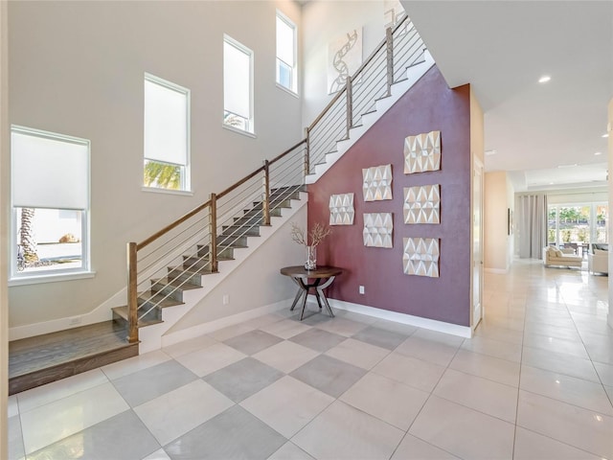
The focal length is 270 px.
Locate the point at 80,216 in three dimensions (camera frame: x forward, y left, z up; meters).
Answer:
(3.59, 3.00, 0.18)

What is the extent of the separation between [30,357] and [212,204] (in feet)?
7.78

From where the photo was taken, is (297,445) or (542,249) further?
(542,249)

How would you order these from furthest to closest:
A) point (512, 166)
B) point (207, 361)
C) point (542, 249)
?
point (542, 249) → point (512, 166) → point (207, 361)

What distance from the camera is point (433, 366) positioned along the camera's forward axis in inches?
107

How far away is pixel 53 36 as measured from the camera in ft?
10.8

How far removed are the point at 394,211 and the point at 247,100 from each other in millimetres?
4053

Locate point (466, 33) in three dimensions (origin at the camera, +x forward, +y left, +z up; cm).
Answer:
(240, -143, 175)

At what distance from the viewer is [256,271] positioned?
168 inches

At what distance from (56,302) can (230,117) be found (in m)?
4.17

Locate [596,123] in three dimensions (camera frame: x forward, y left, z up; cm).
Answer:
(453, -486, 179)

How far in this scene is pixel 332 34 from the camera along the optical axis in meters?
6.69

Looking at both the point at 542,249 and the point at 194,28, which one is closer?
the point at 194,28

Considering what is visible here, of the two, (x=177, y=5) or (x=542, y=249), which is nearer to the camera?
(x=177, y=5)

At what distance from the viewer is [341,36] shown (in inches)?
259

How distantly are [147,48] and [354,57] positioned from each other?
4371mm

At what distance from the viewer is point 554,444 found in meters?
1.72

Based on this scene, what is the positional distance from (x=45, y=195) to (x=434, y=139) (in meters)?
4.97

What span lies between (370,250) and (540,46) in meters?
2.97

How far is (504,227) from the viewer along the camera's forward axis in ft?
27.5

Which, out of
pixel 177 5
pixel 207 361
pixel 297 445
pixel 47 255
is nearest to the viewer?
pixel 297 445

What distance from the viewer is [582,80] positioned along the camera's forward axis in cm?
321

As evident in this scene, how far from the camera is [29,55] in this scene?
3.12 meters
